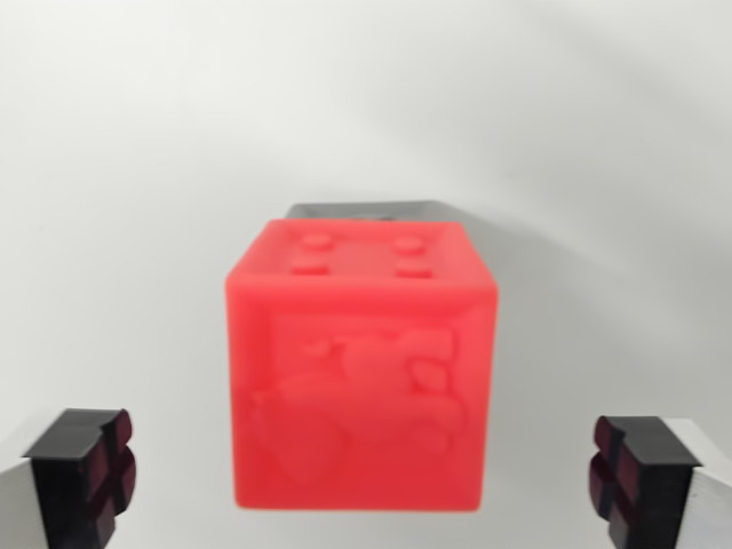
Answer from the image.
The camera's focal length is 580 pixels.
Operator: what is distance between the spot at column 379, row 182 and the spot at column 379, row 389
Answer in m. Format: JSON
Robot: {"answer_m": 0.107}
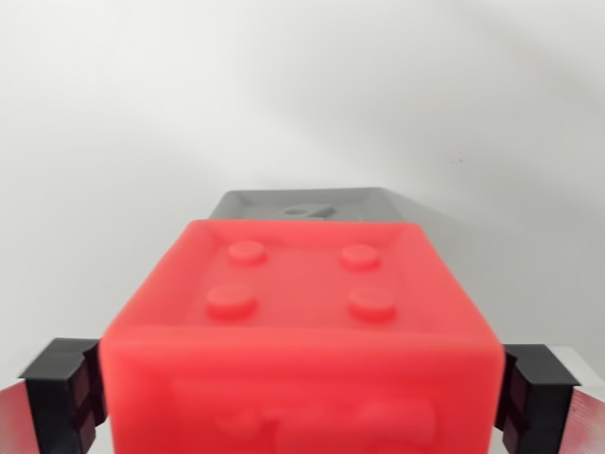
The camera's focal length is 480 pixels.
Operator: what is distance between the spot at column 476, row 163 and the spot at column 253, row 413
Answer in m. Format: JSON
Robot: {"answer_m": 0.122}
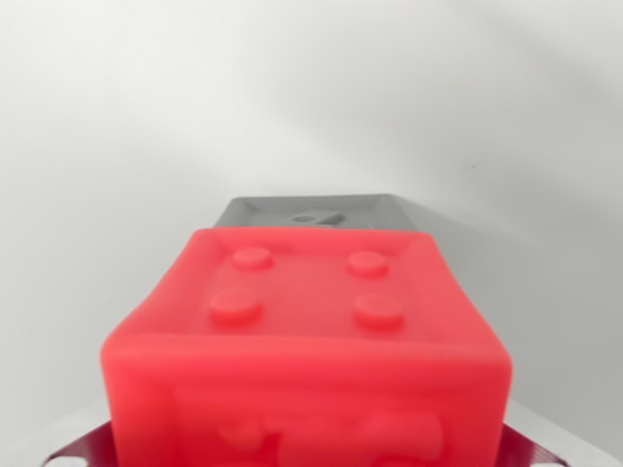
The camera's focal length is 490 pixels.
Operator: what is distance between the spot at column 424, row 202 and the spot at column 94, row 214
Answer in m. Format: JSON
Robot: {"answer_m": 0.110}
